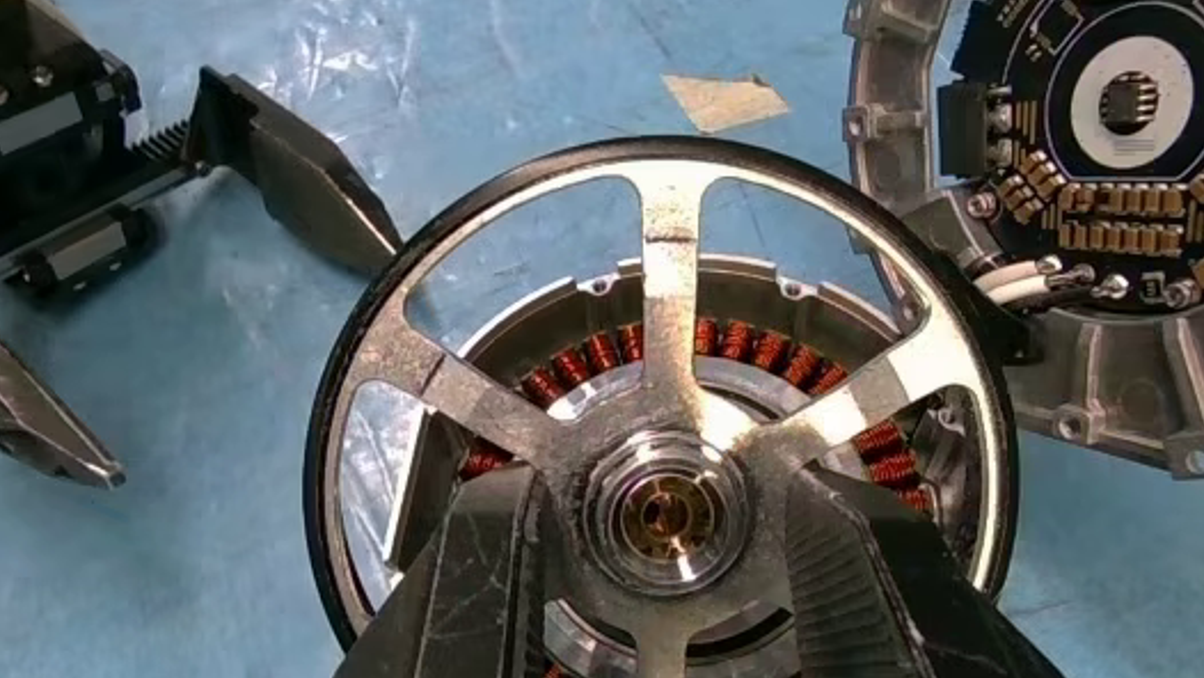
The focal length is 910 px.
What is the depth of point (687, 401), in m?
0.102
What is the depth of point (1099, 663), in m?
0.153
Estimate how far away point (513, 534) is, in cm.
7.9
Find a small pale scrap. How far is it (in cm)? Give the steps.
Position in the image: (717, 106)
Edge pixels: (680, 103), (787, 107)
Size in pixels = √((787 - 680)² + (107 - 103)²) = 107 px
Actual size ≈ 2.8 cm
Depth = focal length × actual size / size in pixels = 910 × 2.8 / 107 = 23.8 cm
